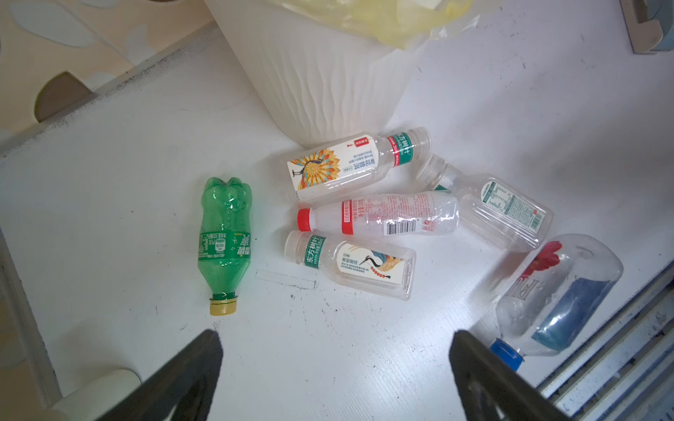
If this image had been mistakenly mirrored left-to-right, on which side of the green bottle at x=223, y=264 would the blue-capped bottle at x=551, y=301 appear, right or left?
Answer: left
Which side of the blue-capped bottle at x=551, y=301 is the inner side, facing the green bottle at x=223, y=264, in the image, right or left?
Answer: left
